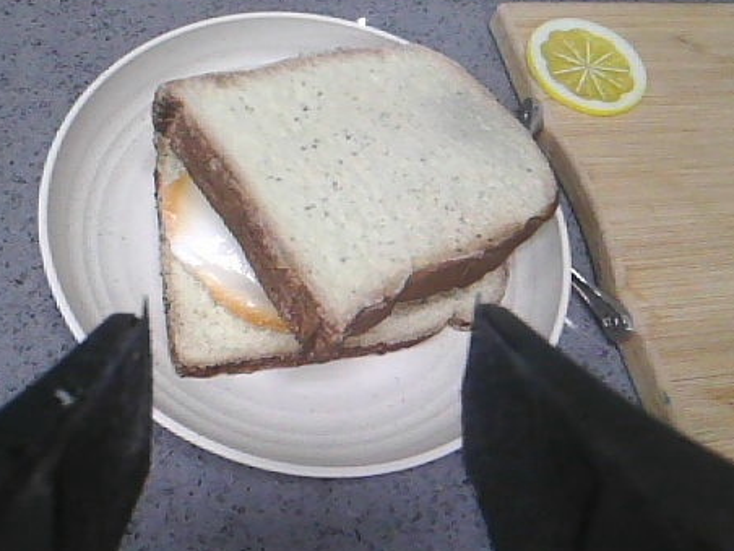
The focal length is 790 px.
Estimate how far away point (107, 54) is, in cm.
35.8
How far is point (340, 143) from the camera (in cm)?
28.5
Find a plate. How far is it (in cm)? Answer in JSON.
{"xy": [377, 413], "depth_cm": 28.1}
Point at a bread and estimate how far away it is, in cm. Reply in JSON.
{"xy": [374, 181], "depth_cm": 27.8}
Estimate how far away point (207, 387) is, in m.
0.274
